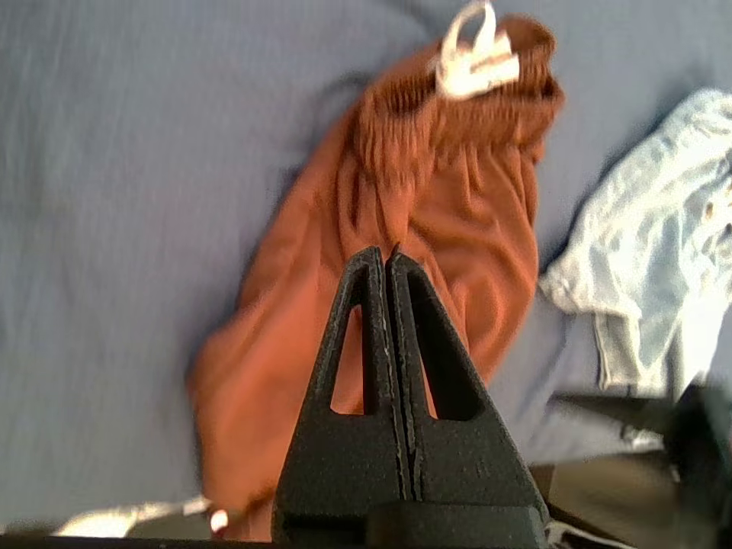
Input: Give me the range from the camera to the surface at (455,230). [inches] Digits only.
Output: 13.7
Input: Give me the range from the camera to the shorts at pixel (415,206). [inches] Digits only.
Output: 13.1
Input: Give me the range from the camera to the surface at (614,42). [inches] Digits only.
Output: 20.7
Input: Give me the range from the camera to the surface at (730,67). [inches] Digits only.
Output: 29.2
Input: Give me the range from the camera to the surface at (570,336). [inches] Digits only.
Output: 22.1
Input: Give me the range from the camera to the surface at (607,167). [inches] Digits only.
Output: 21.5
